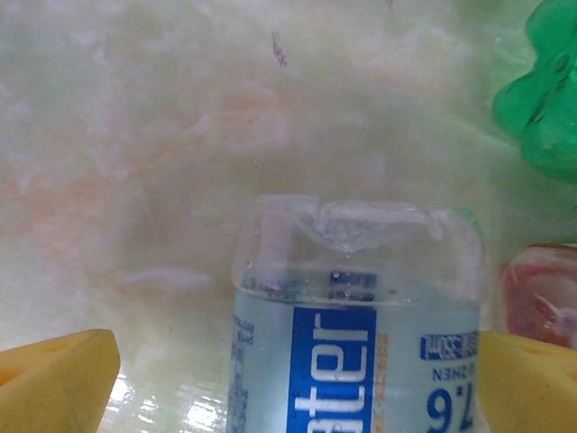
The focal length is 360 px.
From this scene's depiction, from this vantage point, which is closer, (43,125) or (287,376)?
(287,376)

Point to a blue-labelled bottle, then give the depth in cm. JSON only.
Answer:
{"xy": [355, 306], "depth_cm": 6.8}

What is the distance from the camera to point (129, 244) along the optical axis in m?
0.120

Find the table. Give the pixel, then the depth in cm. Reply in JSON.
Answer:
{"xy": [162, 135], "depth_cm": 12.1}

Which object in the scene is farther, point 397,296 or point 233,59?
point 233,59

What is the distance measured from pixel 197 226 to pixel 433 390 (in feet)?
0.279

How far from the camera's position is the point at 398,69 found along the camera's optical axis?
0.420ft

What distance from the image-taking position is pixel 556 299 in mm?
102

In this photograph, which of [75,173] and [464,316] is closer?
[464,316]

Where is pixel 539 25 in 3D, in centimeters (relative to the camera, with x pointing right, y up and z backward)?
(7.6, 5.8, -10.7)

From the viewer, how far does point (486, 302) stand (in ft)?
0.421

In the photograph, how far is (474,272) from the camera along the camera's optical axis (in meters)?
0.128

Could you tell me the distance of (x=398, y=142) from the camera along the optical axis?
0.127m

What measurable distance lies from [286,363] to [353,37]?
0.369ft

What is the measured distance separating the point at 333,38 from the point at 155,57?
0.206 feet

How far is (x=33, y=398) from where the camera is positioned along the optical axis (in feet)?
0.212

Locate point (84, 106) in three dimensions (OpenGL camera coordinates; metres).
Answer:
(-0.070, 0.037, -0.119)

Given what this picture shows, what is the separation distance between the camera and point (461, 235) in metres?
0.128

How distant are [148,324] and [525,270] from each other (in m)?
0.127
